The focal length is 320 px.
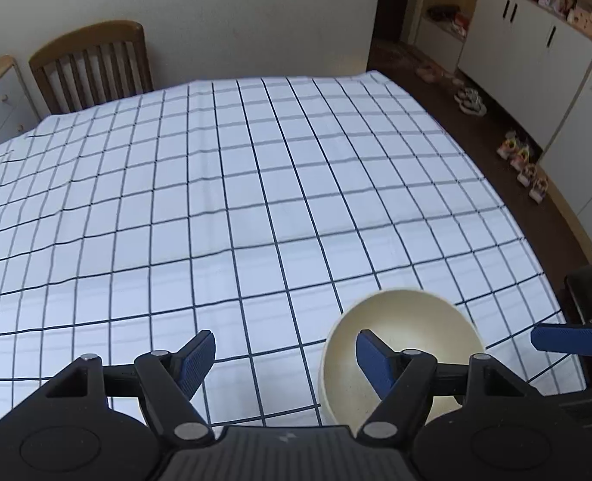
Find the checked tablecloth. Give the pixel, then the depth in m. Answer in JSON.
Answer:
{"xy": [247, 196], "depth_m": 0.309}

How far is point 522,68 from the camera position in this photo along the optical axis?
137.7 cm

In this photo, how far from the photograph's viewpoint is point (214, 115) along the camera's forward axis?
0.389m

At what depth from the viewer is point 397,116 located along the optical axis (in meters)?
0.412

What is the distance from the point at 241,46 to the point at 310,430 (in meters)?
1.139

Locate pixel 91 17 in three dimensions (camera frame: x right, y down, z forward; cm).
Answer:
(-62.2, -71.0, 66.4)

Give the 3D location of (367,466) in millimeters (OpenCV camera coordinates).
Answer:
(13, 40, 46)

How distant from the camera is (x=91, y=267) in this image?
0.254 metres

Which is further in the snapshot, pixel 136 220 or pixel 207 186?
pixel 207 186

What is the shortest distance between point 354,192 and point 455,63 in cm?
239.4

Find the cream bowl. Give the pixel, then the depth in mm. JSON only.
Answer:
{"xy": [410, 338], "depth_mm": 212}

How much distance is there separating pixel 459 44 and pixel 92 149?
8.156ft

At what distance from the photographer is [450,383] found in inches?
3.30

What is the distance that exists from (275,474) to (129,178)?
13.62 inches

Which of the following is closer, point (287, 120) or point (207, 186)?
point (207, 186)

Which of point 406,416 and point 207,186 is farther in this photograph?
point 207,186

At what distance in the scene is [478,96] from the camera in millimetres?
1807

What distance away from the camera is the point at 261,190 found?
31.4cm

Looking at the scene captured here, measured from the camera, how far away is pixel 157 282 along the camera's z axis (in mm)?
251
